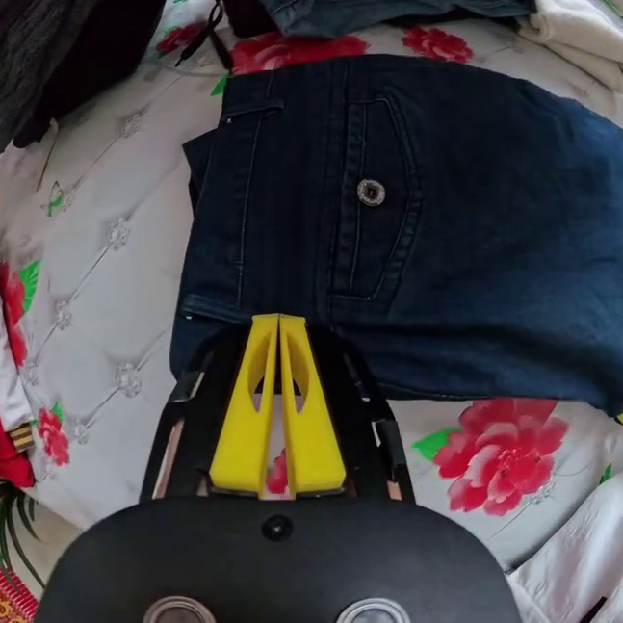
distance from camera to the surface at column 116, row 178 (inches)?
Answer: 9.1in
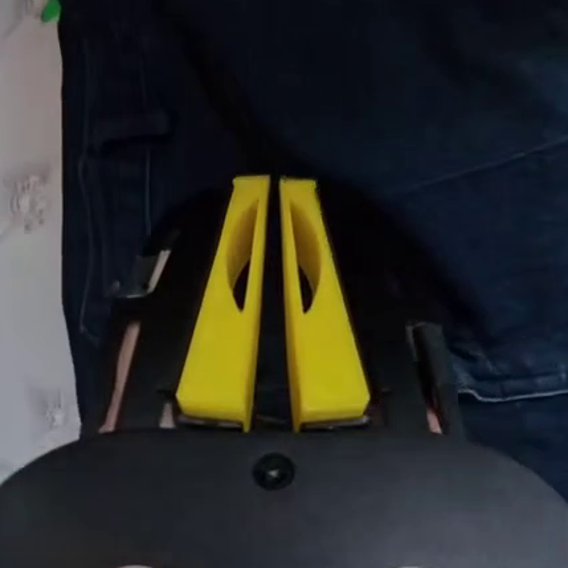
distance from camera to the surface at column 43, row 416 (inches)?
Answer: 9.0in
